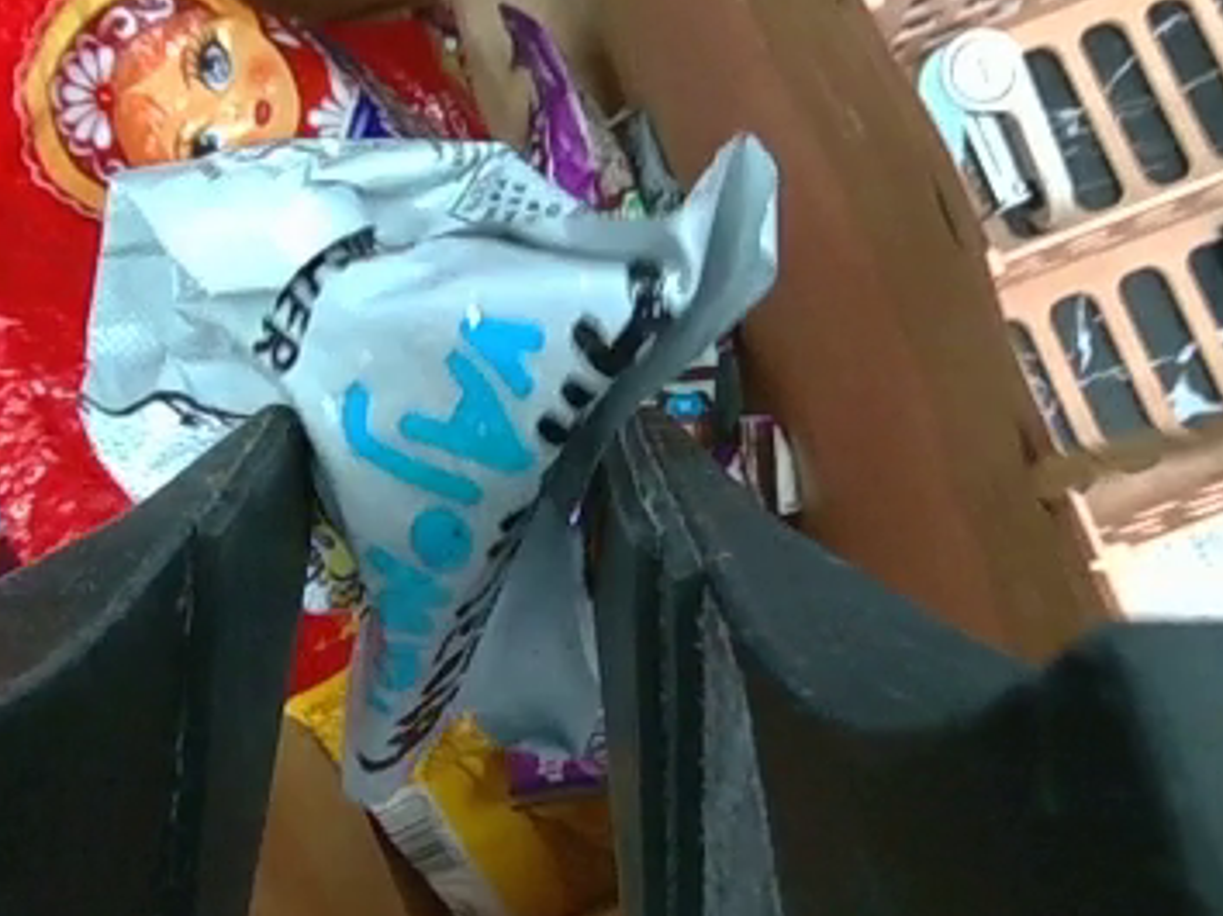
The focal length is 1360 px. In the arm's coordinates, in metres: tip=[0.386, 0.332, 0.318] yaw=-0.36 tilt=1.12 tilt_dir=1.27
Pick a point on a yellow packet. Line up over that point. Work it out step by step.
Yellow packet: at (513, 869)
Where the gripper would land: (453, 428)
Offset right in the image: about -0.018 m, after correcting for the viewing angle (in raw pixels, the point is right of the landing spot)
Offset up in the image: about -0.090 m
Image right, in the arm's axes = (cos(yaw), sin(yaw)) = (cos(-0.36), sin(-0.36)) = (0.936, -0.352)
Image up, in the arm's axes = (-sin(yaw), cos(yaw)) = (0.352, 0.936)
Move = offset right * image right + offset up * image up = -0.018 * (0.936, -0.352) + (-0.090) * (0.352, 0.936) = (-0.049, -0.078) m
Goal = tip + move = (0.386, 0.332) + (-0.049, -0.078) = (0.337, 0.254) m
Length of the move = sqrt((-0.049)^2 + (-0.078)^2) = 0.092 m
Lined up already (within 0.02 m)? 0.092 >= 0.02, so no
